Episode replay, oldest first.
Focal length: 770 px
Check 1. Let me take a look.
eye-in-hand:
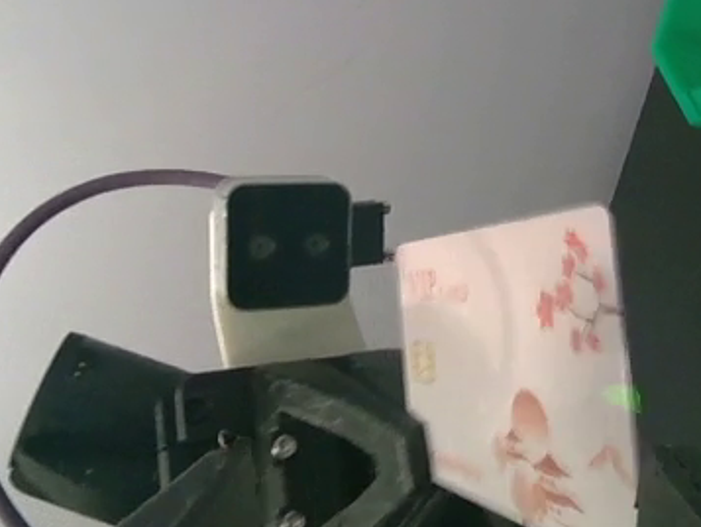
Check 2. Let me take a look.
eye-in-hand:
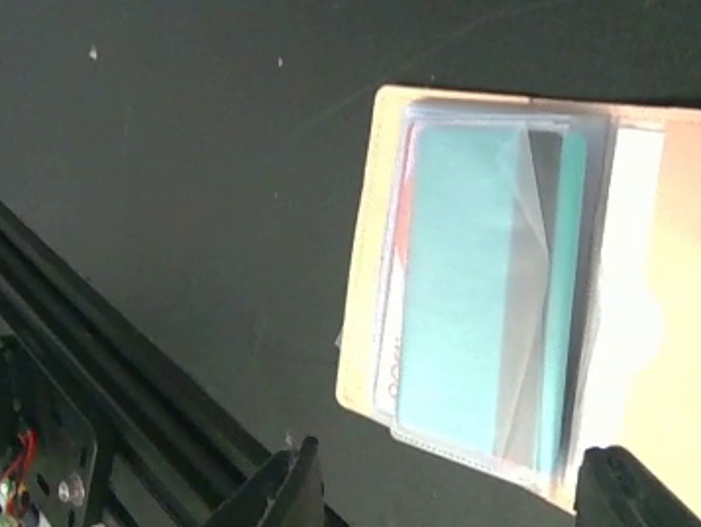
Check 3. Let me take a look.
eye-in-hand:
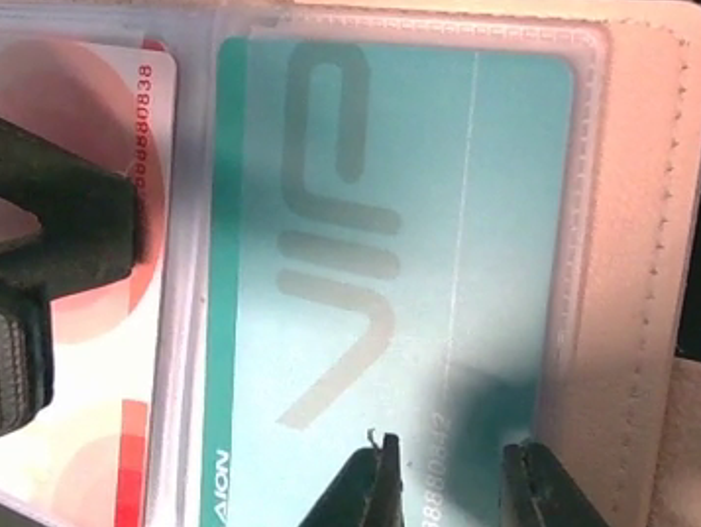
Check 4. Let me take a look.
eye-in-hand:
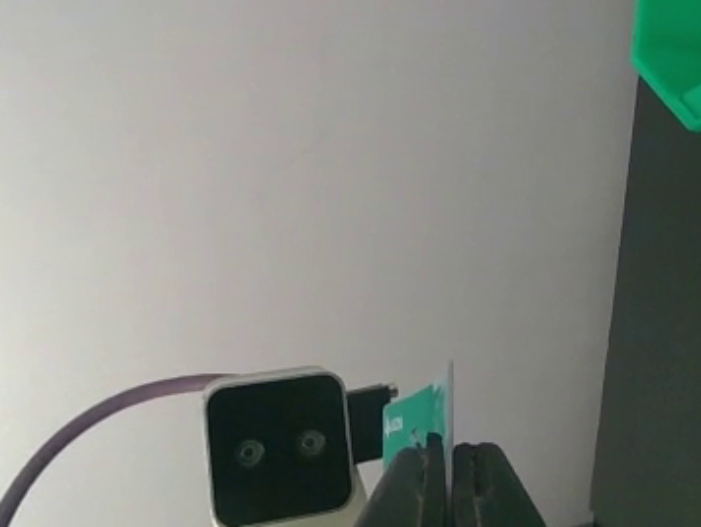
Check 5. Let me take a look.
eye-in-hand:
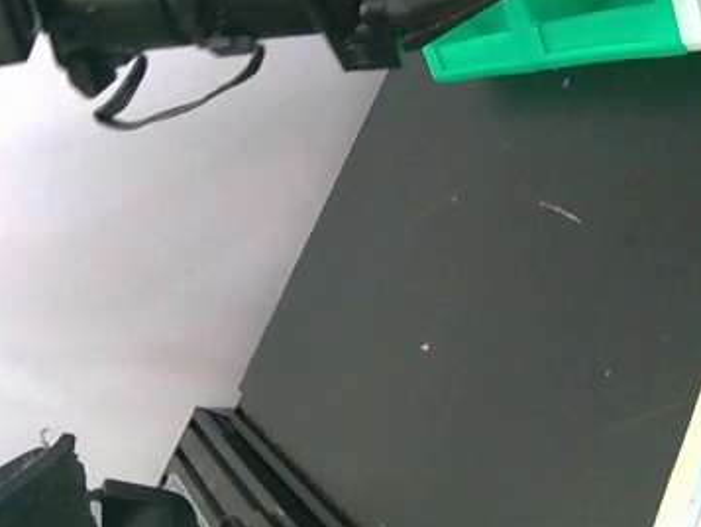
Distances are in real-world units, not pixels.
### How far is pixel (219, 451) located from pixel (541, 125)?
0.407m

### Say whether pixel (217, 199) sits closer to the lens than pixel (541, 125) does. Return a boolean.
false

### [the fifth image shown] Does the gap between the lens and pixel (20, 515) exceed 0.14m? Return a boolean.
false

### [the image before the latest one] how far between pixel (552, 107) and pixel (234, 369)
0.381m

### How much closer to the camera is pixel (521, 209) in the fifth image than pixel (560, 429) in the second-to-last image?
0.227m

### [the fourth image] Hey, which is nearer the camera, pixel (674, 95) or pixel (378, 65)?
pixel (674, 95)

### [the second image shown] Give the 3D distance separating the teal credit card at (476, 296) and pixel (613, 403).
0.047m

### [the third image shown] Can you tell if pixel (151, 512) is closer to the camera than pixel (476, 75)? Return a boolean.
false

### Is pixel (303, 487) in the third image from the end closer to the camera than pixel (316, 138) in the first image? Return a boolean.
true

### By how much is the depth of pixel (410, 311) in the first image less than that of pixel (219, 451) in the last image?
0.522m

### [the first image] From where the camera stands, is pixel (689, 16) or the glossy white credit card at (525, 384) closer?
the glossy white credit card at (525, 384)

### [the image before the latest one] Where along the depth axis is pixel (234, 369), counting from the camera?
0.692m

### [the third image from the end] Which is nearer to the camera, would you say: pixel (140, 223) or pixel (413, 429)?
pixel (413, 429)

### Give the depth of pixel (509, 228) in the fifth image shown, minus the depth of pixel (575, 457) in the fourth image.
-0.225m

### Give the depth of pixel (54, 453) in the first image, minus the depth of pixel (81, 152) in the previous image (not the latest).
-0.377m

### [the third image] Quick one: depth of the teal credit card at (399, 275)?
0.104m

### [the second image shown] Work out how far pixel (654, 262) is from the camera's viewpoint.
0.174m

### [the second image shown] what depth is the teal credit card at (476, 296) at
0.209m

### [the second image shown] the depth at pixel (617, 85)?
0.186m

